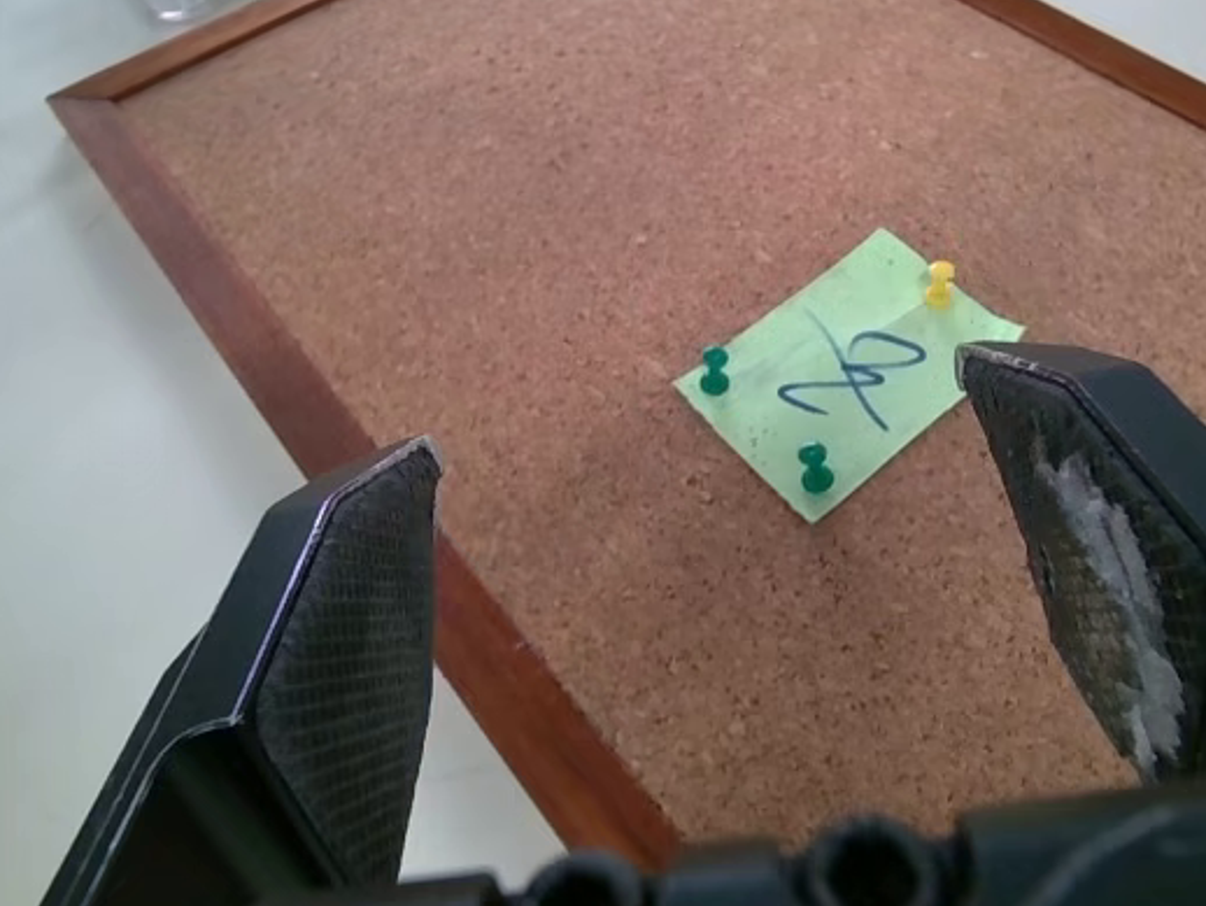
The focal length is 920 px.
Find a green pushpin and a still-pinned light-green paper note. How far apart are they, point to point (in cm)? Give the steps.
Green pushpin: pixel (818, 478), depth: about 23.5 cm
Still-pinned light-green paper note: pixel (843, 369), depth: about 25.6 cm
Difference in the image plane: about 3.1 cm
Depth difference = 25.6 - 23.5 = 2.1 cm
Distance = sqrt(difference in the image plane^2 + depth difference^2) = sqrt(3.1^2 + 2.1^2) = 3.7 cm
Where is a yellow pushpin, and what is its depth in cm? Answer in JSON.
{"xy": [941, 273], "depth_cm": 26.6}
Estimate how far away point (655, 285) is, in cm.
26.9
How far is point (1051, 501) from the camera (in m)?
0.081
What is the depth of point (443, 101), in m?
0.312
